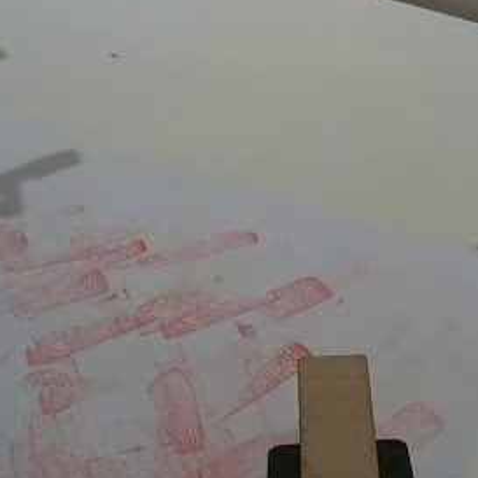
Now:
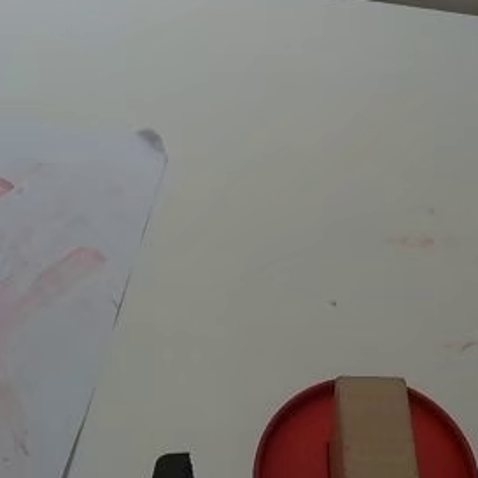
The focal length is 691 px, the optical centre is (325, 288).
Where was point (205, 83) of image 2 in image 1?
out of view
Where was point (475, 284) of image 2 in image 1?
out of view
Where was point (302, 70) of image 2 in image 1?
out of view
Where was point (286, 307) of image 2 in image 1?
out of view
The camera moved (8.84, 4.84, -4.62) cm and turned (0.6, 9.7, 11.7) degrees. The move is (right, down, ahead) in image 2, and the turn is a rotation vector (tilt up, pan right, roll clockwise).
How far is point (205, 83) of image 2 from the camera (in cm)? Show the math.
In image 1: out of view, so can't triangulate
Estimated depth ~ 32.4 cm
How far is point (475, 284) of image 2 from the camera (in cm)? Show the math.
In image 1: out of view, so can't triangulate
Estimated depth ~ 25.9 cm
